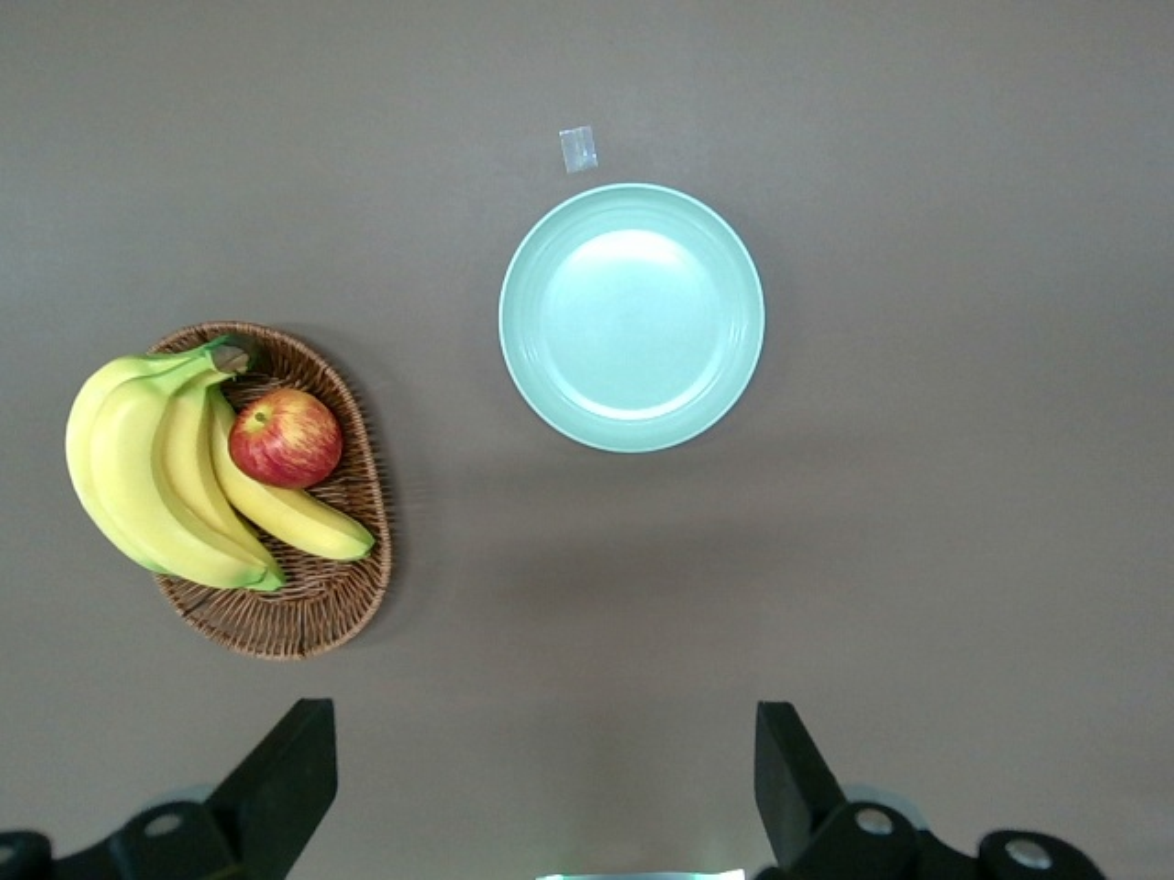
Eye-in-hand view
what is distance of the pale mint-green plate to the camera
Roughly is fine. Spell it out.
Fifty-four centimetres.
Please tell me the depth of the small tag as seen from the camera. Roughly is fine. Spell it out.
Fifty-two centimetres.
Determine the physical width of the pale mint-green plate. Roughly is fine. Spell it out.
Twenty centimetres.
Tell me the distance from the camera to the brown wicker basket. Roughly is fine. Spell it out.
Sixty centimetres.
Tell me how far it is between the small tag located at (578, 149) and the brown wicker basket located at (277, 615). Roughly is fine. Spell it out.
Forty-five centimetres.
